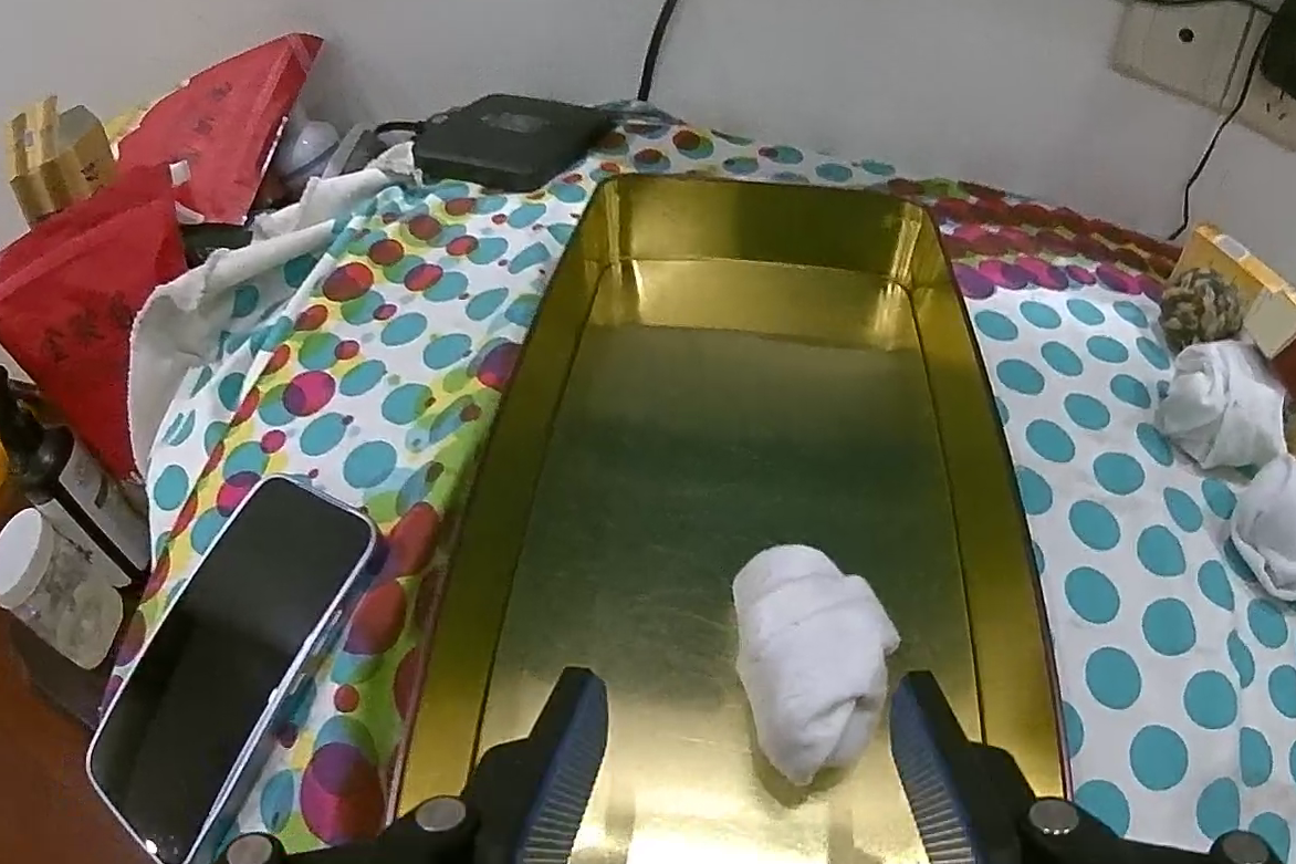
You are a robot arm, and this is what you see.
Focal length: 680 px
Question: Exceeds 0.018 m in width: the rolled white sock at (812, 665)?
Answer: Yes

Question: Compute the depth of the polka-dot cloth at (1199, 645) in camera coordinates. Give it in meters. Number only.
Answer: 0.221

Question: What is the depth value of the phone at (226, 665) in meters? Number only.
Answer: 0.181

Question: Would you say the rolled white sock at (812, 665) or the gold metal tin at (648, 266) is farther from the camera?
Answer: gold metal tin

